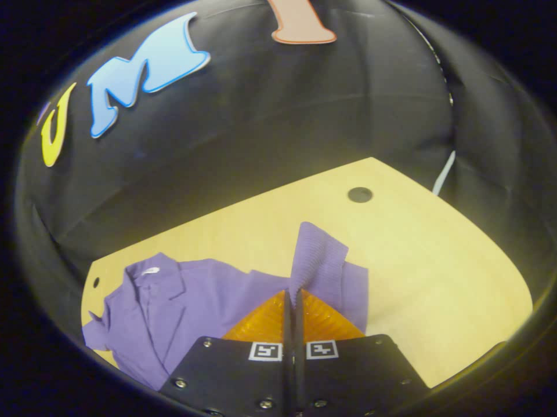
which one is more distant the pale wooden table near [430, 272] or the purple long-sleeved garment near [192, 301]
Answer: The purple long-sleeved garment.
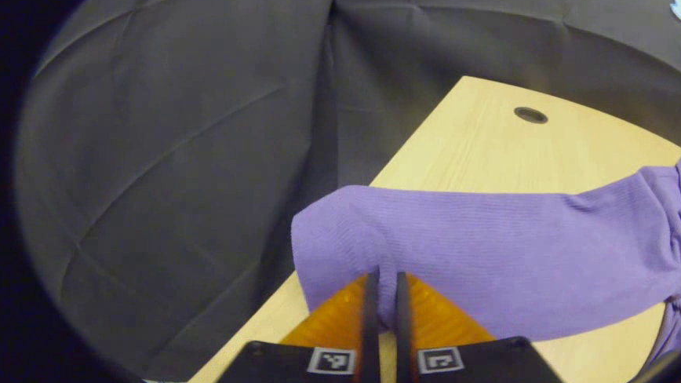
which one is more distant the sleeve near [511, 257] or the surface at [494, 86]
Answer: The surface at [494, 86].
